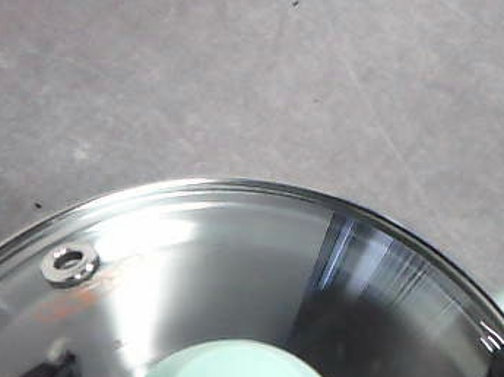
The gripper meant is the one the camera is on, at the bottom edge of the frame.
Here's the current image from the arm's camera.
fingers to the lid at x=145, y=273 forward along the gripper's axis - 42 mm
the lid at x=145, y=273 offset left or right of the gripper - 36 mm left
